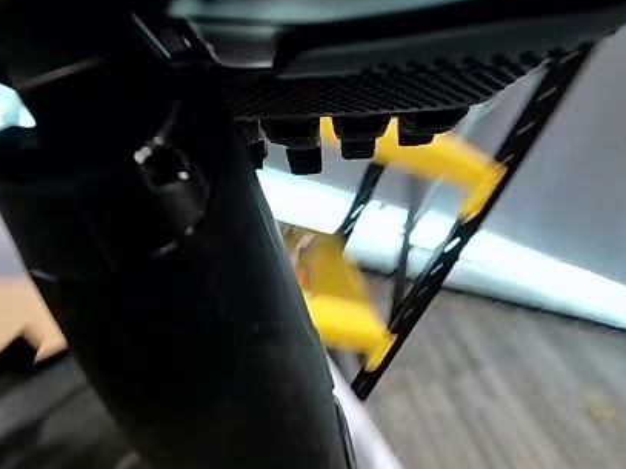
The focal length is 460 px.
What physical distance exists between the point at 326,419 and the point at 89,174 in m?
0.053

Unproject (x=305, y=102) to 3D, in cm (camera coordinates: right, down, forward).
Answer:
(-0.1, -1.9, 7.2)

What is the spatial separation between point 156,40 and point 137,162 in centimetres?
1.3

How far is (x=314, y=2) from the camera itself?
0.051 m

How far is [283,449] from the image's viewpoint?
0.073 metres

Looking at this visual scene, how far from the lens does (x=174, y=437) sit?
68 mm

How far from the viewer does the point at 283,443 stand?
72 millimetres

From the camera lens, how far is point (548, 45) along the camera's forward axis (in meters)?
0.057

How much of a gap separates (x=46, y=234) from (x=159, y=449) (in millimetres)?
37

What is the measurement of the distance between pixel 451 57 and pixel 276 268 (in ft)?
0.118

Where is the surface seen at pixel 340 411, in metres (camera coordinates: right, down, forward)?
(0.005, 0.034, 0.086)

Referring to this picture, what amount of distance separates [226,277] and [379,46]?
0.034 m

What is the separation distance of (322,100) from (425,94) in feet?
0.050

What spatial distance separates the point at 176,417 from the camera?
0.219 ft

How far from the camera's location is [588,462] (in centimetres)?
107.2

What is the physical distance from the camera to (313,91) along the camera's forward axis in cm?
6.8

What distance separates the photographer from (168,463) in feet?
0.232

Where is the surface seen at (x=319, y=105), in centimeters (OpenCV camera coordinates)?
(0.1, -2.0, 7.4)
